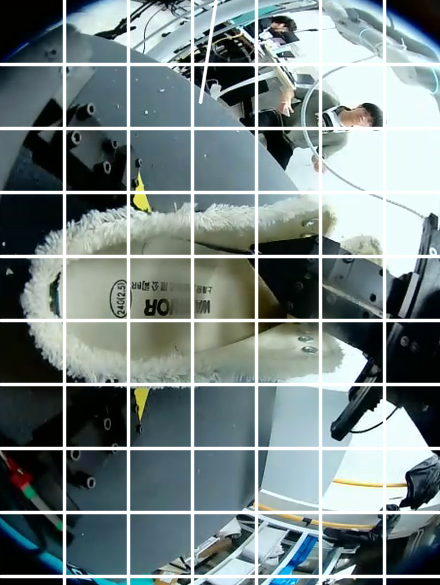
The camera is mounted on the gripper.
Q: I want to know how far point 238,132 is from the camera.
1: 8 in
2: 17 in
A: 1: 8 in
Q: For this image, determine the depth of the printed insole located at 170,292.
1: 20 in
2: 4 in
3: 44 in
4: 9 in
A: 2: 4 in
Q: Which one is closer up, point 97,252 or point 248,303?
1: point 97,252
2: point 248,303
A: 1: point 97,252
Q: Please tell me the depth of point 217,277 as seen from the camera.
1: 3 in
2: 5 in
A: 2: 5 in
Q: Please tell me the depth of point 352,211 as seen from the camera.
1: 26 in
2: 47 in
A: 2: 47 in
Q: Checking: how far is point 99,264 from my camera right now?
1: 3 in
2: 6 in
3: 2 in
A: 1: 3 in
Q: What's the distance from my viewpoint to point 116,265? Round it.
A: 3 in
